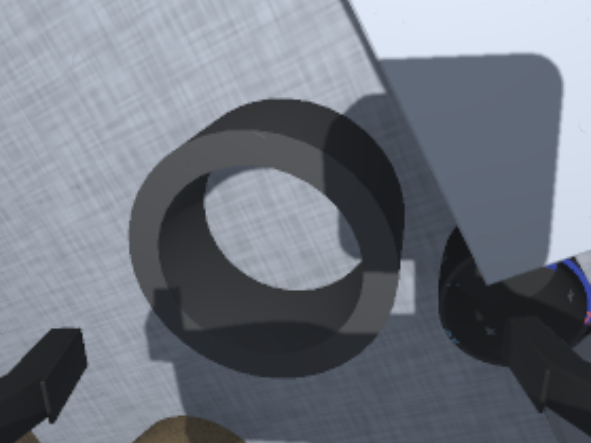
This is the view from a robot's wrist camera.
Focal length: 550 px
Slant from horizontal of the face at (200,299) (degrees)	90
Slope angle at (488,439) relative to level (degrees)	0
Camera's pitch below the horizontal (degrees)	63
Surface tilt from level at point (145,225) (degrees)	0
